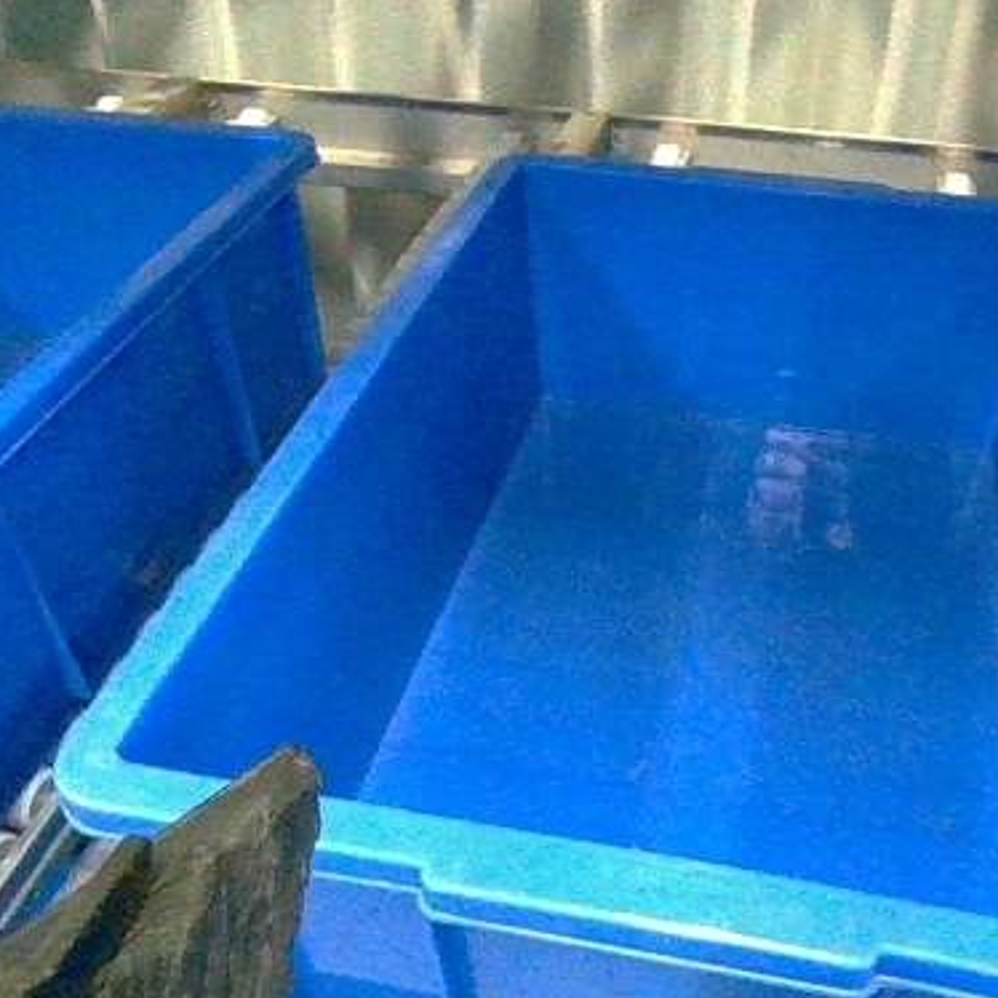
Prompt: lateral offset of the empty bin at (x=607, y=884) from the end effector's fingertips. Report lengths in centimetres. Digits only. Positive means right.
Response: -2.1

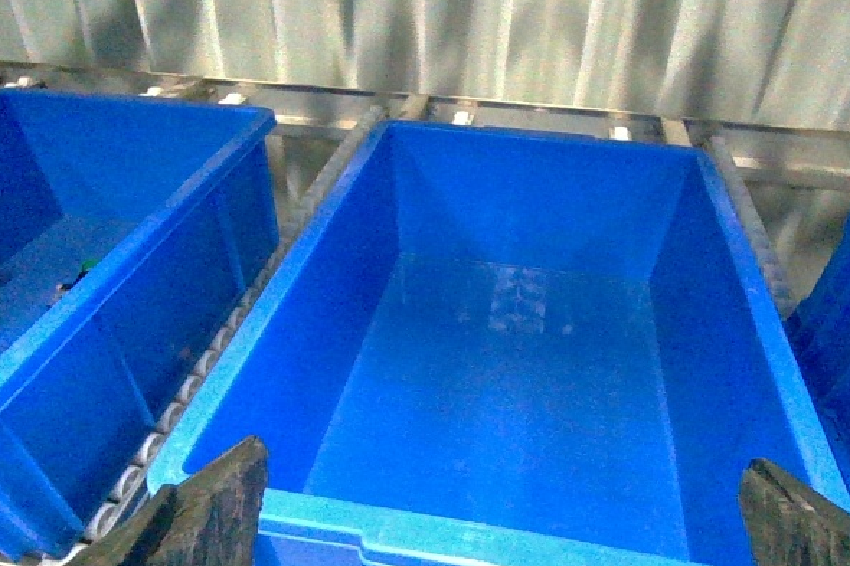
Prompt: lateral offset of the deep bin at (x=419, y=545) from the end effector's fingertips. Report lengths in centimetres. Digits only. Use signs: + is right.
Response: -2.1

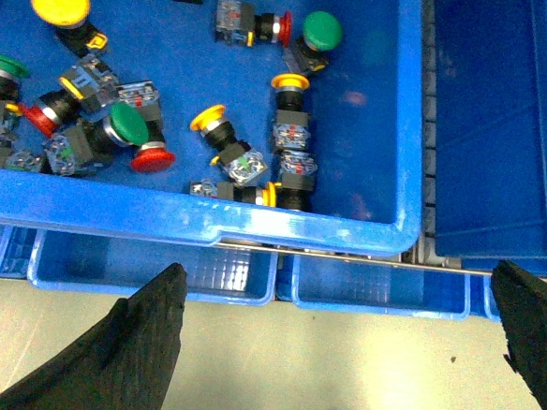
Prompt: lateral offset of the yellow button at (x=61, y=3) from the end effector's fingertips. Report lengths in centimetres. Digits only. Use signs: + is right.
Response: -19.3

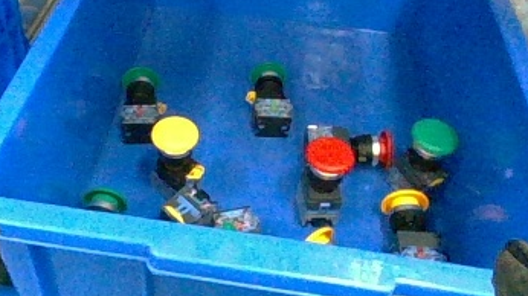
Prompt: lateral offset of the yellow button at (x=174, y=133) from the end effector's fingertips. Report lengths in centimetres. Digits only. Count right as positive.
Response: -2.2

